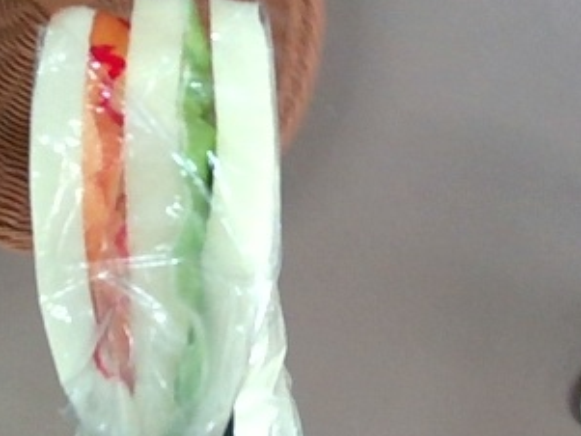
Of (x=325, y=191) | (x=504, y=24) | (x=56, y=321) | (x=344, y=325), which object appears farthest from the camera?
(x=344, y=325)

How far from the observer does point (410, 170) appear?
480 mm

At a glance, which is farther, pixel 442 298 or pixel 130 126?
pixel 442 298

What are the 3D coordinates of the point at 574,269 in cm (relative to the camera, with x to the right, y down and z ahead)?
(18.9, 3.4, 50.5)

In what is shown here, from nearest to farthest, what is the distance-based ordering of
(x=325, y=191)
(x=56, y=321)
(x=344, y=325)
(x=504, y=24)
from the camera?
(x=56, y=321), (x=504, y=24), (x=325, y=191), (x=344, y=325)

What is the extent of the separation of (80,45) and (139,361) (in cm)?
6.1

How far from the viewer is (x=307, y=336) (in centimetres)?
53.4

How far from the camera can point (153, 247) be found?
134 mm

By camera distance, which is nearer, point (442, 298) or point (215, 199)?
point (215, 199)

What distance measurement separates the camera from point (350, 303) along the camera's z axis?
522mm

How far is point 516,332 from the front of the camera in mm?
526

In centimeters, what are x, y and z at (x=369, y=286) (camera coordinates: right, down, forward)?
(5.4, 4.6, 51.6)

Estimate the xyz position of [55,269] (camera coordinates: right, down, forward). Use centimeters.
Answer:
(-4.2, 0.9, 13.2)

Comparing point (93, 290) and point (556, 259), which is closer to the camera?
point (93, 290)

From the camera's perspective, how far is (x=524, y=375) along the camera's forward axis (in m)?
0.541

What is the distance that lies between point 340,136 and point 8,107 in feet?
0.680

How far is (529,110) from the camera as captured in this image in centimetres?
46.1

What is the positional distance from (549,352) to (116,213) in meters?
0.461

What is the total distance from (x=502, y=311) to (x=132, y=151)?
0.430 metres

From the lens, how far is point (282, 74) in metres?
0.399

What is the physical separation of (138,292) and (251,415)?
3.9cm

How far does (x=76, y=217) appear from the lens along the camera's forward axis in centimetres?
13.3
